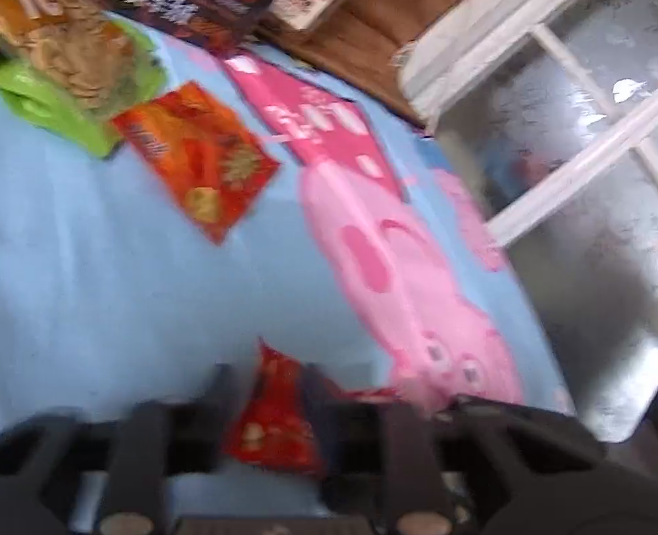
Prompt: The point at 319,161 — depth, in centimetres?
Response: 33

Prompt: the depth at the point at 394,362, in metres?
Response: 0.26

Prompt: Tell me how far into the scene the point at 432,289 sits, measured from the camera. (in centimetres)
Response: 35

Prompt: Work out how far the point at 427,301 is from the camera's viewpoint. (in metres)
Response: 0.33

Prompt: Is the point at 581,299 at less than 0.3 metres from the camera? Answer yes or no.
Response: No.

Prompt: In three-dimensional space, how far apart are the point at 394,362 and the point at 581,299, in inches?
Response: 18

